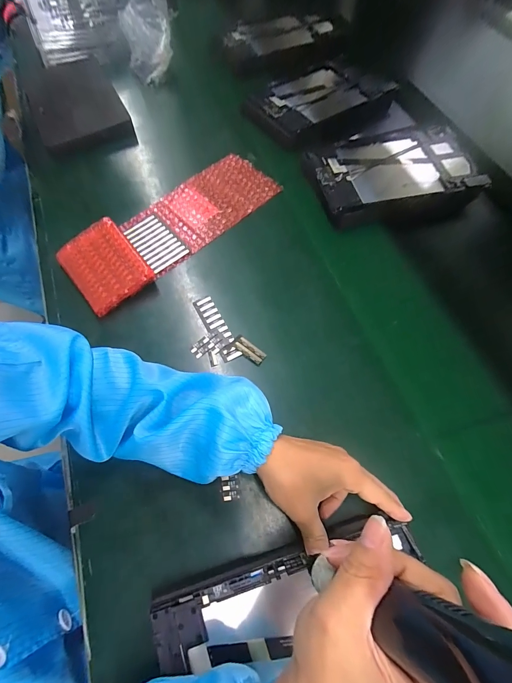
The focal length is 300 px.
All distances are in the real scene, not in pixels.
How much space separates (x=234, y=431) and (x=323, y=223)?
14.63 inches

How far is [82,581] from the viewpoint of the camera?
9.46 inches

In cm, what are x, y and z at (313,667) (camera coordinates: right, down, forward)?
(2.9, 17.1, 13.4)

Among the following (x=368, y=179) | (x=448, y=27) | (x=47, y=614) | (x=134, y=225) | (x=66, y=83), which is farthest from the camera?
(x=448, y=27)

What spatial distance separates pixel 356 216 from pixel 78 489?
0.51m

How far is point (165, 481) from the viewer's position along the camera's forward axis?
296 millimetres

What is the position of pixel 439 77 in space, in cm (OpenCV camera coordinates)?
(52.9, -76.1, 108.2)

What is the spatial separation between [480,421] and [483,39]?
1.15m

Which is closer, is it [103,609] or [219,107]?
[103,609]

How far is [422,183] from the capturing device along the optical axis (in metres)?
0.51

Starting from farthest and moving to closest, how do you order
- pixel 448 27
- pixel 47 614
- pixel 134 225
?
1. pixel 448 27
2. pixel 134 225
3. pixel 47 614

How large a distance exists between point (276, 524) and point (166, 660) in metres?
0.14

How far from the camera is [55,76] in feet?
2.06

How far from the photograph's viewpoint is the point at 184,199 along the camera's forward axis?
0.49 m

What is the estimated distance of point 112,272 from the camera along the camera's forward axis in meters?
0.40

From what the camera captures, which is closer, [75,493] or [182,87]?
[75,493]

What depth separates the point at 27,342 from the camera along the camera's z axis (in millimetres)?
251

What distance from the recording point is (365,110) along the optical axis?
2.032ft

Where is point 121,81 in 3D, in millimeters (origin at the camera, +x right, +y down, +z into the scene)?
(-282, -508, 651)

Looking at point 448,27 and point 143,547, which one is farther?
point 448,27

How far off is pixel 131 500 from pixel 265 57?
849 millimetres

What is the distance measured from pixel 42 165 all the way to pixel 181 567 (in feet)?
2.21

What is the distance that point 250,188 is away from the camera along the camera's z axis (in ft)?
1.65
